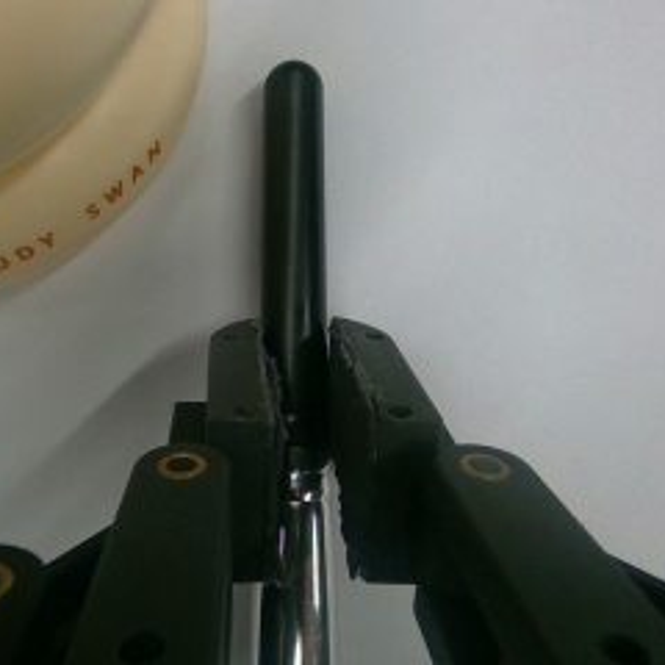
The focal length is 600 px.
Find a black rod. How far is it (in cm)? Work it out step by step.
Position in the image: (295, 173)
Endpoints: (293, 62), (293, 461)
Apparent size = 461 - 62 = 399 px
Actual size ≈ 6.2 cm
Distance = focal length * actual size / apparent size = 600 * 6.2 / 399 = 9.3 cm
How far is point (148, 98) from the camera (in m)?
0.094
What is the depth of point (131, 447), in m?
0.111
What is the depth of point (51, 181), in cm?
8.8
